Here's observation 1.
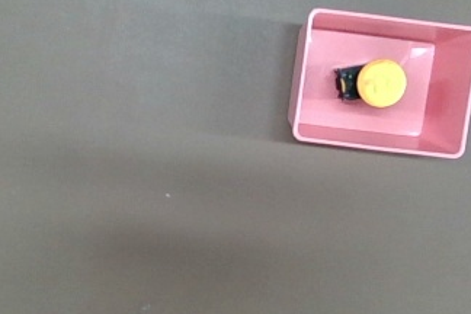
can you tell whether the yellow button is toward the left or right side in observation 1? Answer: Right
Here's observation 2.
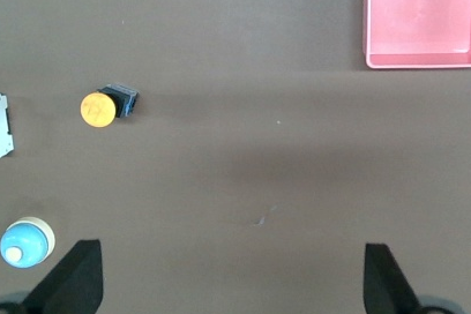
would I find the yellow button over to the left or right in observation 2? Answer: Left
